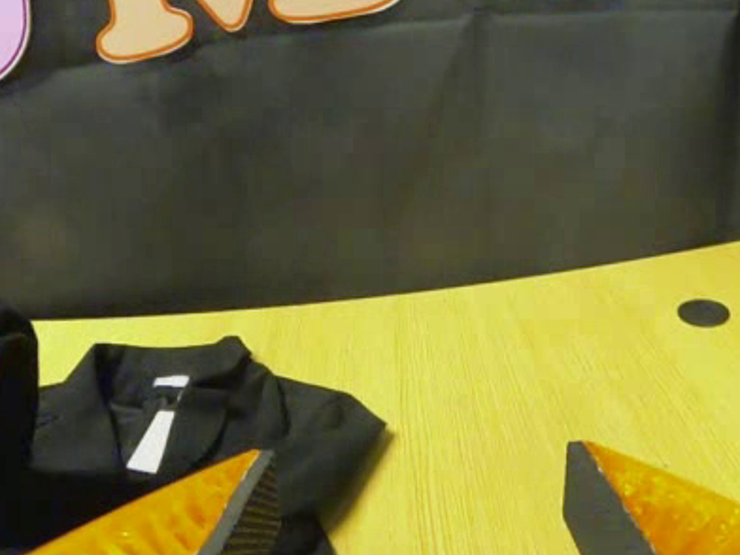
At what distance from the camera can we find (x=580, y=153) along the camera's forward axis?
0.676m

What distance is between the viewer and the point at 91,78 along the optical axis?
650 mm

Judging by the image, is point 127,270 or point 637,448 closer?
point 637,448

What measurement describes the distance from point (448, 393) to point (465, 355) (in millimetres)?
67

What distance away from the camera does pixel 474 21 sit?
61.5cm

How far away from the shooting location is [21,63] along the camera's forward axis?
640mm

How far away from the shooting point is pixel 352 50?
25.05 inches

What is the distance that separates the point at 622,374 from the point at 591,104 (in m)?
0.352

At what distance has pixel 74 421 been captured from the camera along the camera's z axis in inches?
20.27

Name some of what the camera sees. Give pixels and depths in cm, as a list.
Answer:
- white label [159, 431]: 51.2 cm

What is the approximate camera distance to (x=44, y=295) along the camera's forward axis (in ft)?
2.597

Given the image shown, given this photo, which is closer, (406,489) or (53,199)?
(406,489)

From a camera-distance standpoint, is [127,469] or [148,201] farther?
[148,201]

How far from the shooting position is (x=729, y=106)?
63.2 cm

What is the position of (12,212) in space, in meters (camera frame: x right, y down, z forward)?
(-0.481, -0.092, 0.732)

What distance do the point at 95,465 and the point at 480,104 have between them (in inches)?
22.30

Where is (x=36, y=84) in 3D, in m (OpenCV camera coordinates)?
(-0.413, -0.262, 0.653)

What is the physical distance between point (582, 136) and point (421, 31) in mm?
227
